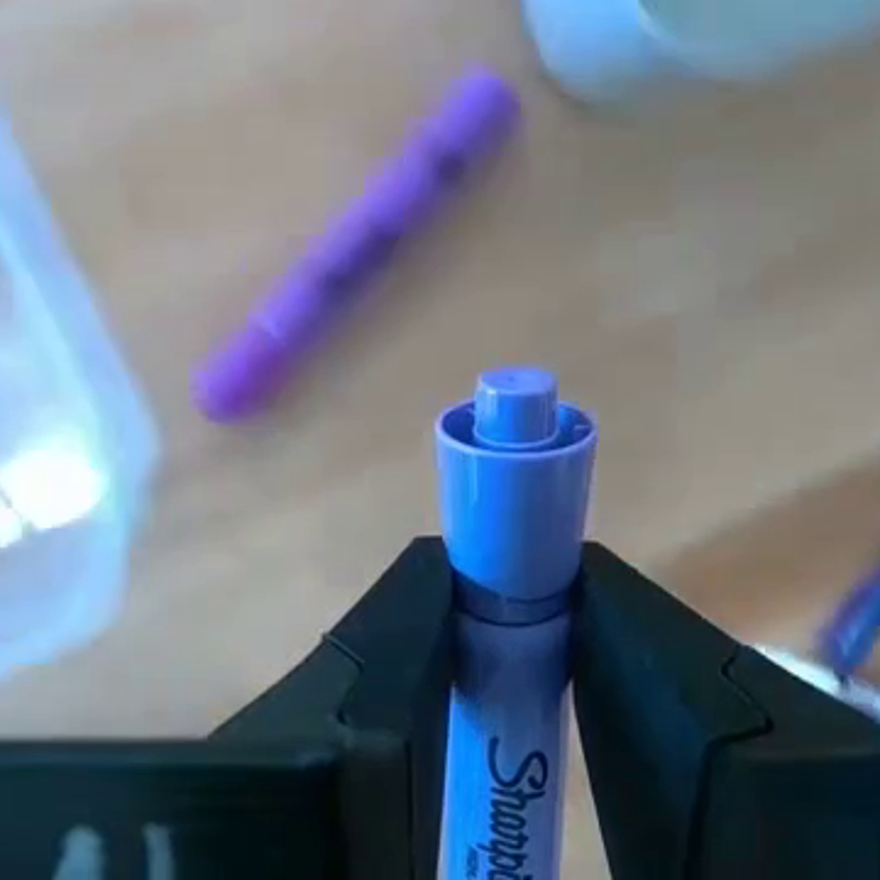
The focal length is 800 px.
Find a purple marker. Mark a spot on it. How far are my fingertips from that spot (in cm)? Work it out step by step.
Where the fingertips would meet: pixel (521, 586), depth ≈ 11.0 cm
Purple marker: pixel (460, 135), depth ≈ 21.8 cm
Forward = object depth - fingertip depth = 21.8 - 11.0 = 10.8 cm
Right of the fingertips ≈ -0.7 cm
Down from the fingertips ≈ -10.5 cm
Straight-line distance = √(forward² + right² + down²) = √(10.8² + (-0.7)² + (-10.5)²) = 15.1 cm
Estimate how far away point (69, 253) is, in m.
0.218
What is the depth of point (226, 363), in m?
0.224
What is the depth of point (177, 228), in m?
0.219
